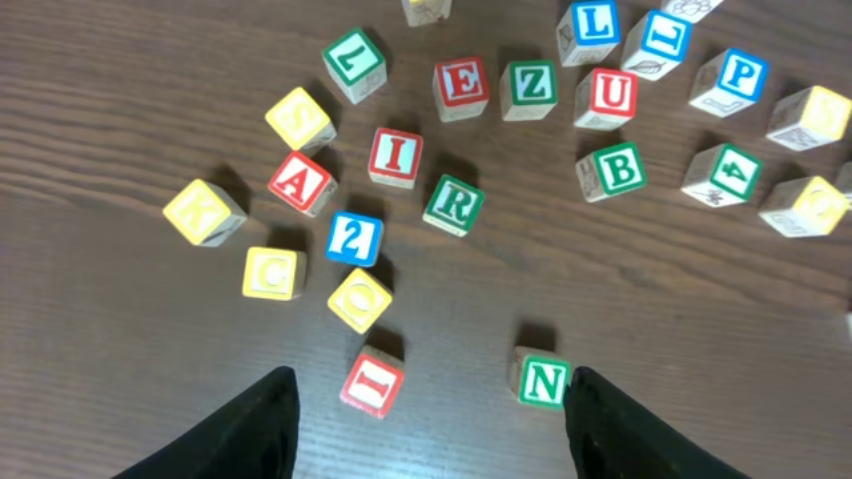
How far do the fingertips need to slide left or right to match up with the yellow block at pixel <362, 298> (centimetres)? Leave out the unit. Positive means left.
4.0
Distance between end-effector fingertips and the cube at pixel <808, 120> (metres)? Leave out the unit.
0.339
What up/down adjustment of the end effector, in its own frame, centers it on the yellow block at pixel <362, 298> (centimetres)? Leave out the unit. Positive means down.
7.7
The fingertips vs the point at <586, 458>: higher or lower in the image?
higher
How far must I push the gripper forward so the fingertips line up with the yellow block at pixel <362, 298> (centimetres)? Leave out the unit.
15.1
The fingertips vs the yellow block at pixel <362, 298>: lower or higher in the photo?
lower
